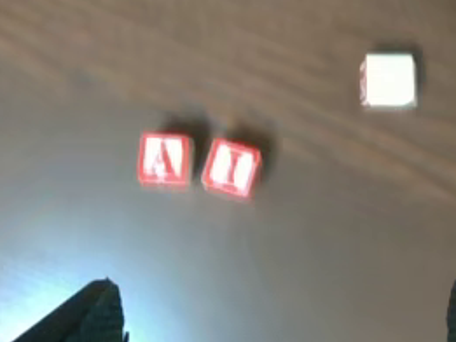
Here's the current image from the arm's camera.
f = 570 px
(1) Tell me the distance between the red-faced block seen at (165, 149) and the stray block seen at (390, 75). No need to be exact.
Solution: approx. 151mm
(2) What's the camera's distance to the red-faced block seen at (165, 149)? No need to be exact.
Solution: approx. 358mm
(3) Along the viewing direction, how far away is the stray block seen at (390, 75)? No need to be exact.
Solution: approx. 364mm
(4) Teleop here, how wide is the red-faced block seen at (165, 149) so I can set the jaws? No need to be exact.
Solution: approx. 33mm
(5) Give me the width of the stray block seen at (390, 75), please. No need to be exact.
Solution: approx. 36mm
